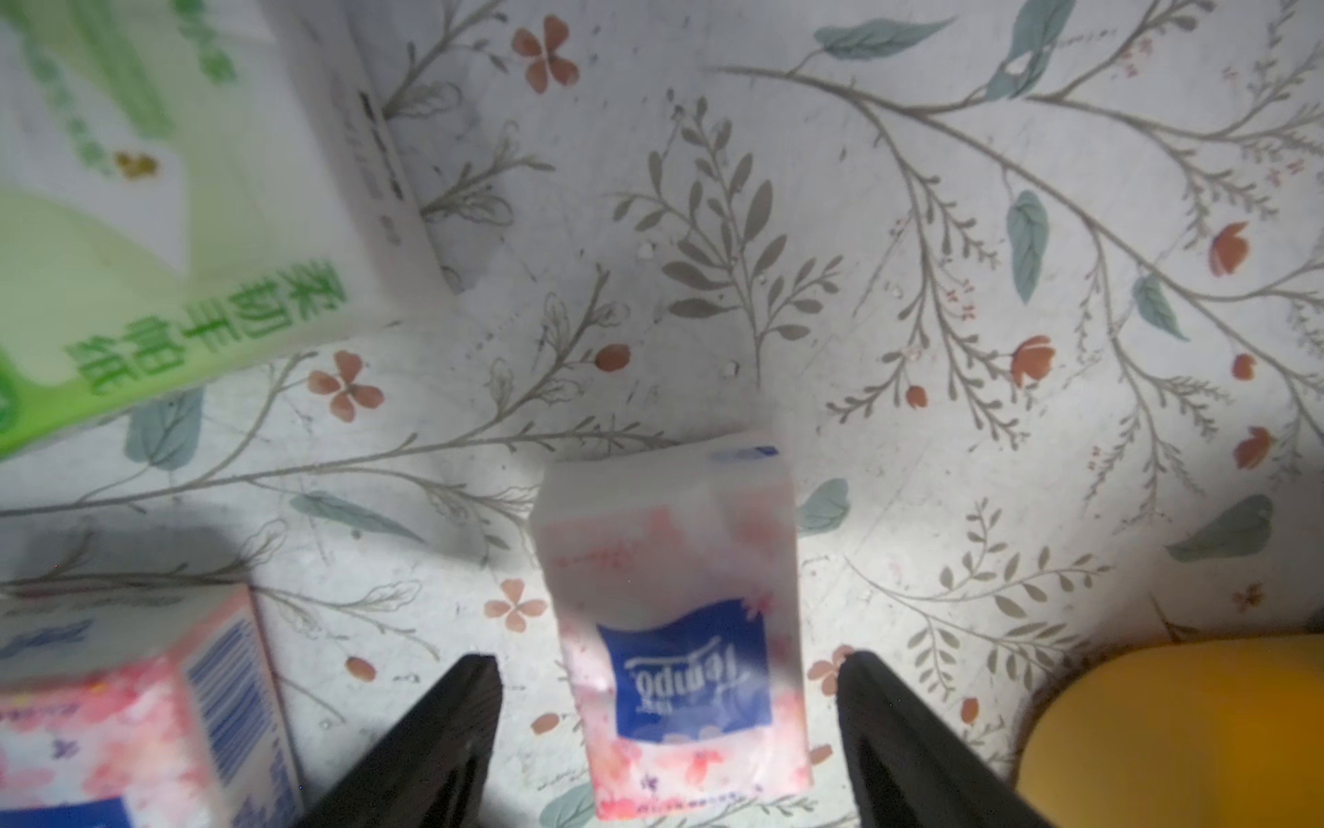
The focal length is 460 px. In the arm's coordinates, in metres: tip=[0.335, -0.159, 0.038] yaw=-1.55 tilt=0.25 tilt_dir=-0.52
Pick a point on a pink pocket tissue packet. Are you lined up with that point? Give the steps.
Pink pocket tissue packet: at (673, 623)
Spot straight below the gripper: (661, 676)
Offset right in the picture ≈ 0.001 m
Offset up in the picture ≈ 0.016 m
Picture right, in the arm's axes = (cos(yaw), sin(yaw)) = (cos(-1.55), sin(-1.55)) = (0.021, -1.000)
Picture up, in the arm's axes = (-sin(yaw), cos(yaw)) = (1.000, 0.021)
Move = offset right × picture right + offset up × picture up = 0.001 × (0.021, -1.000) + 0.016 × (1.000, 0.021) = (0.016, -0.001) m
Goal = tip + move = (0.335, -0.159) + (0.016, -0.001) = (0.351, -0.160) m
Length of the move = √(0.016² + (-0.001)²) = 0.016 m
Lined up (within 0.02 m)? 0.016 < 0.02, so yes
